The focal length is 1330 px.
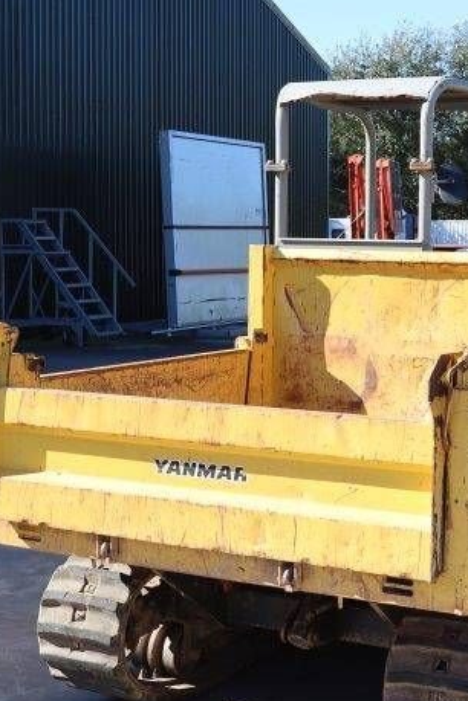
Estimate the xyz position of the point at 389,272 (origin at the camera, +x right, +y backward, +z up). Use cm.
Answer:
(71, -605, 35)

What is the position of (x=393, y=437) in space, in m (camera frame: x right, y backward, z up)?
(0.47, -3.89, -0.26)

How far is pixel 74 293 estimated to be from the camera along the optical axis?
20.1 meters

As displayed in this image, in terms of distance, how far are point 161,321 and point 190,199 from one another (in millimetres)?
3397

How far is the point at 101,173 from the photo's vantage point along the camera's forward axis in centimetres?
2075

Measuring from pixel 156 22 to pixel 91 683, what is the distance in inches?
697

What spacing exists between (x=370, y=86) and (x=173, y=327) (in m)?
12.5

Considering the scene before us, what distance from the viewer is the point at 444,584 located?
3852mm

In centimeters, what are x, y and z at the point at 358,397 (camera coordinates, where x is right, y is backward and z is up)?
(58, -618, -22)

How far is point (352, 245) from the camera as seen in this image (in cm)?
623

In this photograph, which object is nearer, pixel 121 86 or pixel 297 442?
pixel 297 442

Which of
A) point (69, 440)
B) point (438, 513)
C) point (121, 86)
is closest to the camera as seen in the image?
point (438, 513)

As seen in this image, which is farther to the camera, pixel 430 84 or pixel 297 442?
pixel 430 84

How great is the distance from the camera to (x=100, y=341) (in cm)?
1920

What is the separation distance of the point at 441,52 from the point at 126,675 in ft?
163

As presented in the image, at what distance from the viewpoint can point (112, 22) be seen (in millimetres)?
20662

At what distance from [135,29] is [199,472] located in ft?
58.0

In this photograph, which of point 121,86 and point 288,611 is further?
point 121,86

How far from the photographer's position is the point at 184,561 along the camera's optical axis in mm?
4334

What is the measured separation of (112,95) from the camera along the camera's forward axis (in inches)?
820

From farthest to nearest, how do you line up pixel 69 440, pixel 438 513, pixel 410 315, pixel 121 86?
pixel 121 86 > pixel 410 315 > pixel 69 440 > pixel 438 513

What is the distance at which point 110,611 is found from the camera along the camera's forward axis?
4803 mm

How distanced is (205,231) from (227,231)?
0.63 meters
